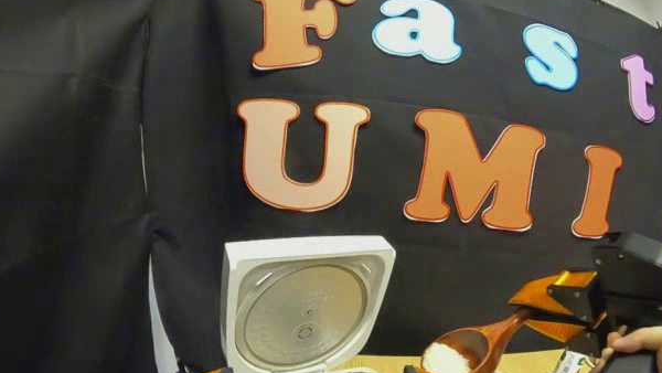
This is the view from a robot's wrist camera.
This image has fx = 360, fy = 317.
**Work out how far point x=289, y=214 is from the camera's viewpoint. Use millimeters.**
914mm or so.

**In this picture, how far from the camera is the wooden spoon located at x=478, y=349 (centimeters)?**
About 29.7cm from the camera.

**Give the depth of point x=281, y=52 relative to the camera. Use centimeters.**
87.1cm.

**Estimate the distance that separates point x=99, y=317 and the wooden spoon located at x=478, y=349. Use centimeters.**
It comes to 82.5cm.

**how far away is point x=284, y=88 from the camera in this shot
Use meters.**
That's 0.881m.

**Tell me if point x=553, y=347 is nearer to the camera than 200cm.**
Yes.

